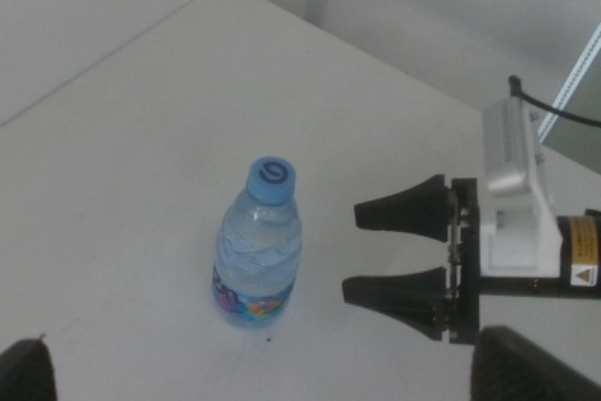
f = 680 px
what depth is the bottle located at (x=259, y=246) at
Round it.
48 cm.

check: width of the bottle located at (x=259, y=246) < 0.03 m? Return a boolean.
False

